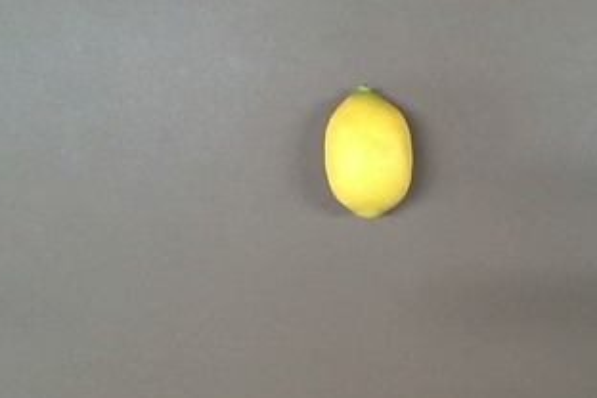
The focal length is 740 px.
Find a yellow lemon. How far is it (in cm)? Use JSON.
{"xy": [370, 154], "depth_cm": 50.7}
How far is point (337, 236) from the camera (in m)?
0.57
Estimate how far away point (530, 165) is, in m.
0.56
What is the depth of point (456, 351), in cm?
58.5
